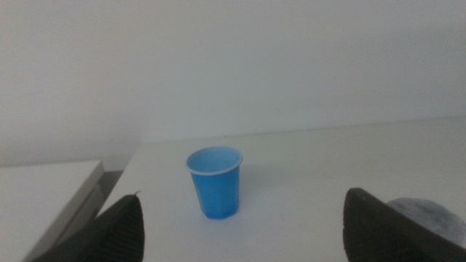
What is the lateral distance, with direction, from the gripper tips to the cup near <212, 163> in centimeters?
=> left: 3.0 cm
How far ahead of the fingertips, along the gripper's axis, is the cup near <212, 163> in centimeters?
=> about 28.4 cm
